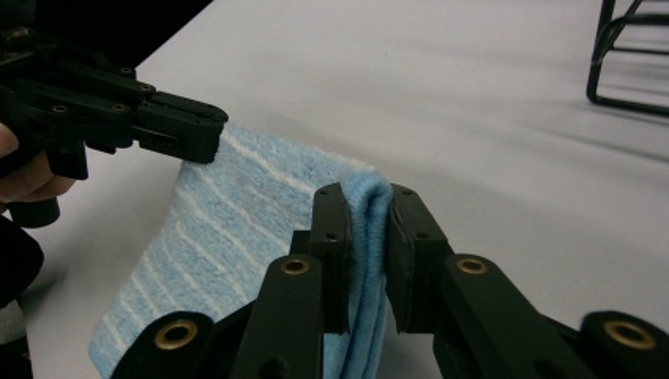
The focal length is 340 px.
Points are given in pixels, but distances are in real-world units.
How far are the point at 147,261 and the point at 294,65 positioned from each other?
0.697 feet

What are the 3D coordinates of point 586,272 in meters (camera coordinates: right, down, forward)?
(0.102, 0.033, 0.136)

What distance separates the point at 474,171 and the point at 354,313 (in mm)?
120

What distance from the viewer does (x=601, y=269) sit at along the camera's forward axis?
0.135 meters

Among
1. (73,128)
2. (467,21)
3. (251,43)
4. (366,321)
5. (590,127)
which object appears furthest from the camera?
(251,43)

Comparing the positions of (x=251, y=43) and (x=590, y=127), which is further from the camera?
(x=251, y=43)

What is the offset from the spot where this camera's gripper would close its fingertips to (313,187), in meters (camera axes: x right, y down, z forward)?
(-0.017, -0.009, 0.019)

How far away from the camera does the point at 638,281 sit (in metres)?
0.128

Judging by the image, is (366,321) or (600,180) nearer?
(366,321)

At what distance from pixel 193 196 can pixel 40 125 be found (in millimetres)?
70

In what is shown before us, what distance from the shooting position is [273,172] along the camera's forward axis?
6.00 inches

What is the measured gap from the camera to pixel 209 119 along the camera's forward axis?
175 millimetres

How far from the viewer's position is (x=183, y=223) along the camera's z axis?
0.587 ft

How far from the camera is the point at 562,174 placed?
162mm

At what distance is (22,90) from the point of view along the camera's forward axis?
151mm

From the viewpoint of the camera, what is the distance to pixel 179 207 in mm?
184

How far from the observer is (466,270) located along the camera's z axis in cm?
6.9

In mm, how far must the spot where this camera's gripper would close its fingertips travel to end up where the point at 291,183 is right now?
41

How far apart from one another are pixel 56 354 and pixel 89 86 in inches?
6.97

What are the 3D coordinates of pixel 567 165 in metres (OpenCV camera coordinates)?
(0.113, -0.012, 0.164)

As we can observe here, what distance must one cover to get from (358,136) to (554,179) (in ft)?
0.380

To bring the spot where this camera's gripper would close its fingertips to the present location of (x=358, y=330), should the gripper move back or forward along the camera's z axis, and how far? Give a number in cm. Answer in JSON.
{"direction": "back", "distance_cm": 1.8}

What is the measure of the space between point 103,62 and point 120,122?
0.064 m

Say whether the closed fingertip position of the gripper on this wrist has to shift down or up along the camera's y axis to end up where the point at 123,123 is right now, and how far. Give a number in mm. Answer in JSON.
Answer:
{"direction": "up", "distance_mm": 39}

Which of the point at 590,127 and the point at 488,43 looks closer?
the point at 590,127

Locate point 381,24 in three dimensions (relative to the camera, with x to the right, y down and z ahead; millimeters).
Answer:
(42, -145, 299)

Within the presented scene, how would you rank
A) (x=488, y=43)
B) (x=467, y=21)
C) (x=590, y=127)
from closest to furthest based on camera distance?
(x=590, y=127) < (x=488, y=43) < (x=467, y=21)
